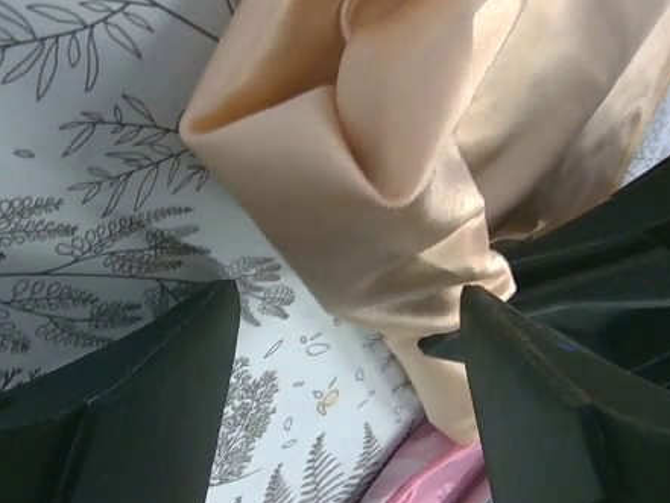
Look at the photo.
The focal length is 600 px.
Moving straight along its axis, the tool tip reaches the level of the gathered napkin at (448, 55) after 0.008 m.
To line up with the gathered napkin at (448, 55), the gripper must shift right.
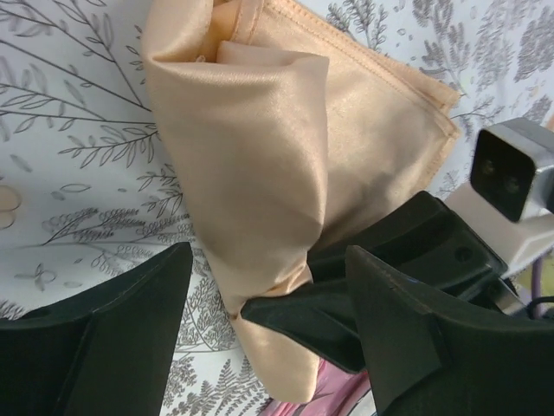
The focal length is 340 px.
Moving straight along its axis, the tool tip reaches the level of the gathered napkin at (299, 133) after 0.012 m.
To line up with the gathered napkin at (299, 133), the gripper must shift right.
